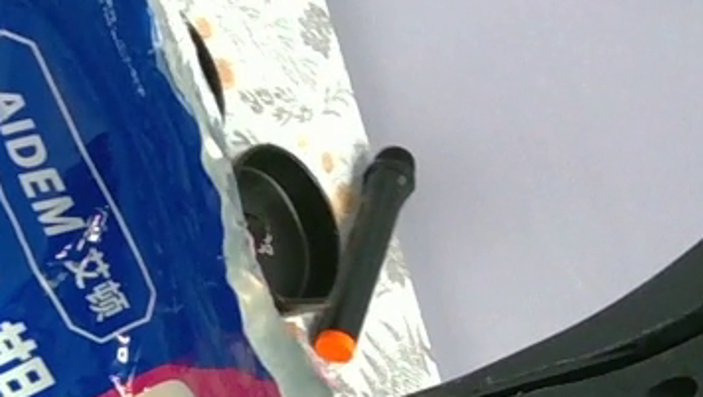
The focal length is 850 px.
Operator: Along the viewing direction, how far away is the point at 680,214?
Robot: I'd estimate 0.787 meters.
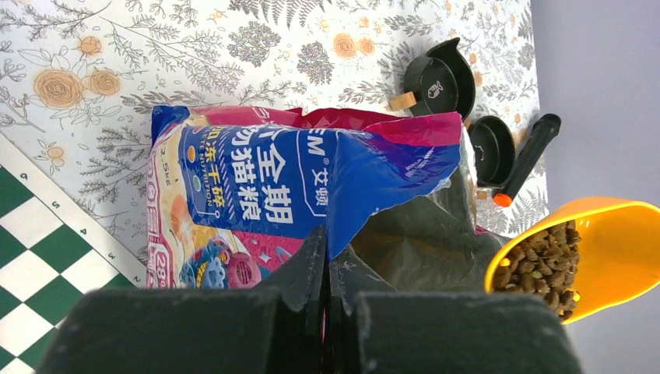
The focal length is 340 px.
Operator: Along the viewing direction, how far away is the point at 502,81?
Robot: I'd estimate 0.683 meters.
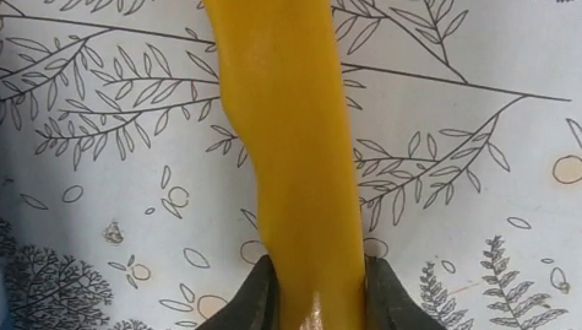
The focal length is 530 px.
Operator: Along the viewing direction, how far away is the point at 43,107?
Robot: I'd estimate 0.144 meters.
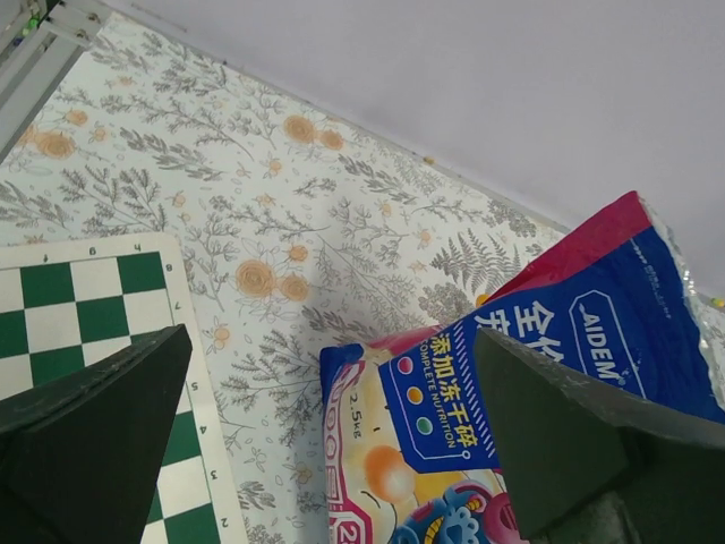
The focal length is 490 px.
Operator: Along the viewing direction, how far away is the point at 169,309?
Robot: I'd estimate 0.422 meters.
